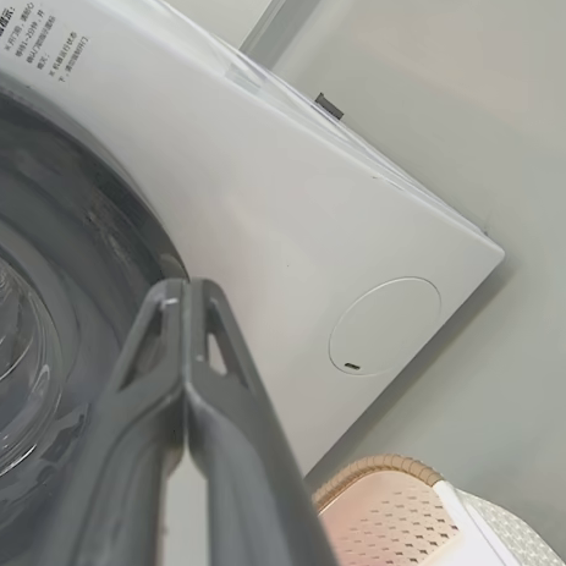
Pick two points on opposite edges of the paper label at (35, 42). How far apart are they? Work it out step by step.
Actual span ≈ 3.6 cm
Endpoints: (19, 65), (55, 15)
Apparent span = √((55 − 19)² + (65 − 15)²) = 62 px
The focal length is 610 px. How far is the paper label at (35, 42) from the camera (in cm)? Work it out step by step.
Distance from the camera = focal length × actual span / apparent span = 610 × 3.6 / 62 = 35.4 cm
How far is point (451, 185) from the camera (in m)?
0.67
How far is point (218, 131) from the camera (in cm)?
41.2
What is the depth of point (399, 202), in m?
0.49
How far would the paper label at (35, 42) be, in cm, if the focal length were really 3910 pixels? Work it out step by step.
Distance from the camera = focal length × actual span / apparent span = 3910 × 3.6 / 62 = 227.0 cm
